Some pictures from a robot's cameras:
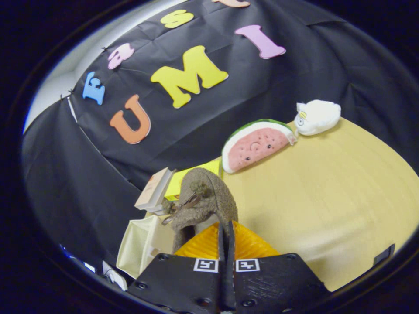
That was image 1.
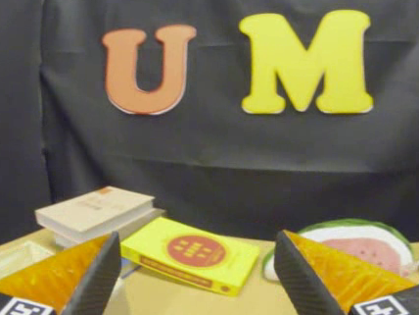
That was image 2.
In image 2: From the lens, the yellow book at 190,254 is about 638 mm away.
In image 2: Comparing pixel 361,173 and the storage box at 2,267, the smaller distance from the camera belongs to the storage box at 2,267.
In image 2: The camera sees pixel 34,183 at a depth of 1116 mm.
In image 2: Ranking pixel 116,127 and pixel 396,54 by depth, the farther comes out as pixel 116,127.
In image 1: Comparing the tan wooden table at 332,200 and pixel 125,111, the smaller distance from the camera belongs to the tan wooden table at 332,200.
